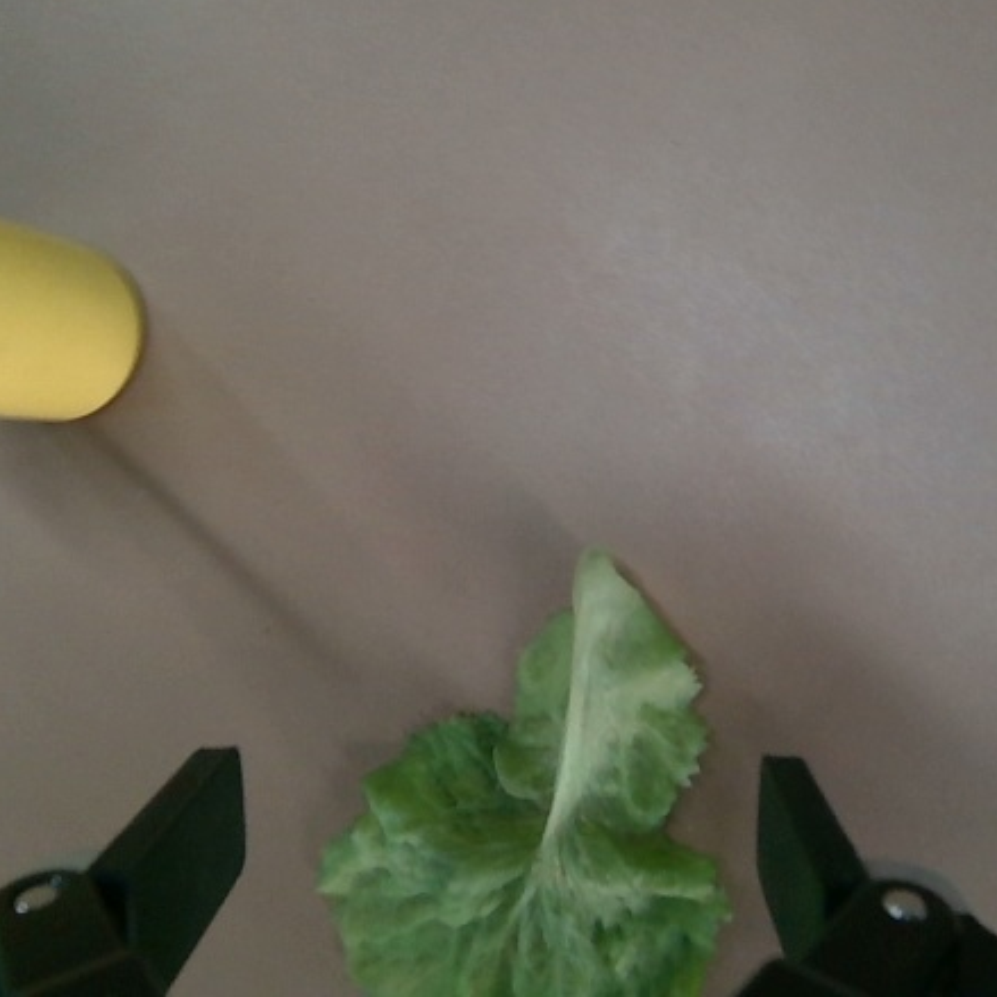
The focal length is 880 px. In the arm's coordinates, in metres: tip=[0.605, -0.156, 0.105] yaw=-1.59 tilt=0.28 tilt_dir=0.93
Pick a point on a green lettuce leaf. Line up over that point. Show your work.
Green lettuce leaf: pixel (507, 866)
Going straight down, the gripper lands at: (591, 685)
Offset right in the image ≈ -0.029 m
Offset up in the image ≈ -0.057 m
Image right, in the arm's axes = (cos(yaw), sin(yaw)) = (cos(-1.59), sin(-1.59)) = (-0.019, -1.000)
Image up, in the arm's axes = (-sin(yaw), cos(yaw)) = (1.000, -0.019)
Move = offset right × image right + offset up × image up = -0.029 × (-0.019, -1.000) + (-0.057) × (1.000, -0.019) = (-0.056, 0.030) m
Target = tip + move = (0.605, -0.156) + (-0.056, 0.030) = (0.549, -0.126) m
Distance to move = √((-0.056)² + 0.030²) = 0.064 m
Lined up to begin with (within 0.02 m)? 0.064 ≥ 0.02, so no
